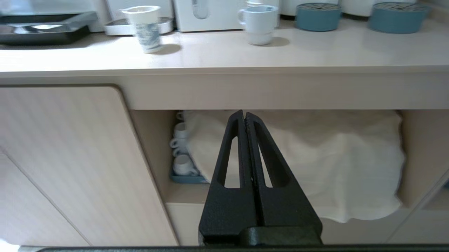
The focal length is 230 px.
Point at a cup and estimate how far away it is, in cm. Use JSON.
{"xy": [257, 16], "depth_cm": 49.8}
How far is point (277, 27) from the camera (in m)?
0.649
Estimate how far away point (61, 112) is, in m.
0.540
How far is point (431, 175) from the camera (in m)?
0.645
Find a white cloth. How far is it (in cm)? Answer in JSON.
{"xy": [339, 144], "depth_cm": 69.7}
